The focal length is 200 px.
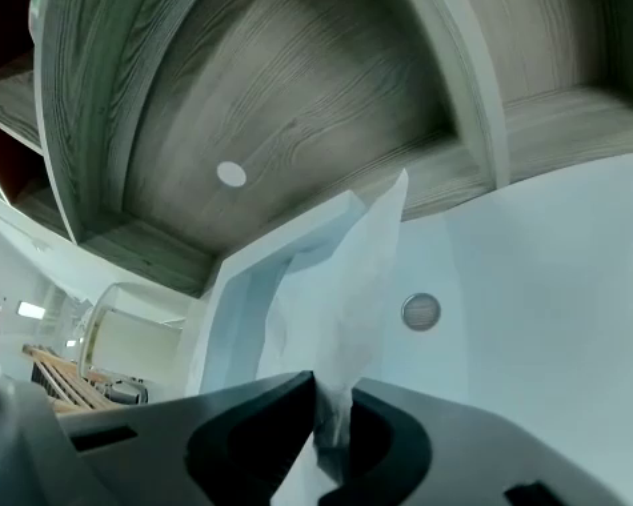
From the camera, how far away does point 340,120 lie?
22.8 centimetres

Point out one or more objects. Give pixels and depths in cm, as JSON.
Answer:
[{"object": "small round snap button", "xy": [420, 313], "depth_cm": 13.4}]

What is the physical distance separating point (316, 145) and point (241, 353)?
297 millimetres

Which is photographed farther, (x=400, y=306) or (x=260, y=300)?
(x=260, y=300)

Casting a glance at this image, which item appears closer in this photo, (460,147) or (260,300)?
(460,147)

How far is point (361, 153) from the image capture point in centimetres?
26.3

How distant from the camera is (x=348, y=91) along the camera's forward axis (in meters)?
0.197

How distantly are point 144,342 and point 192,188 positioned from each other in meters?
0.930

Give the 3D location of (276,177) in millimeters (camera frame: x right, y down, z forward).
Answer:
(-63, -121, 311)

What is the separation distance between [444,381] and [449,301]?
0.179ft

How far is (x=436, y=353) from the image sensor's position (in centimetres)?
11.4

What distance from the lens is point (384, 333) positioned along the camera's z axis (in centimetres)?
14.4

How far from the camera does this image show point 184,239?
476 millimetres

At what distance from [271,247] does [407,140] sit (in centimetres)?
22.0

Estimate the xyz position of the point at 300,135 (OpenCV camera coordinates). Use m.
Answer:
(-0.021, -0.157, 0.250)

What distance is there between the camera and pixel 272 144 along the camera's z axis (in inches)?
10.36

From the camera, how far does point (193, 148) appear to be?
0.877 feet

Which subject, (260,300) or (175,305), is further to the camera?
(175,305)
